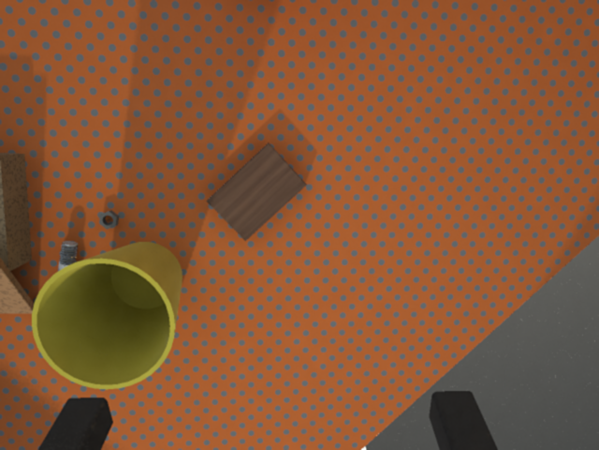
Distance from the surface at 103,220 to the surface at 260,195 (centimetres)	13
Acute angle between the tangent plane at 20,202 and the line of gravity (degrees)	0
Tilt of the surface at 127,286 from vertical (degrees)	90
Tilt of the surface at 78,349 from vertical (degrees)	7
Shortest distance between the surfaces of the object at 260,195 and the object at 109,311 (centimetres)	5
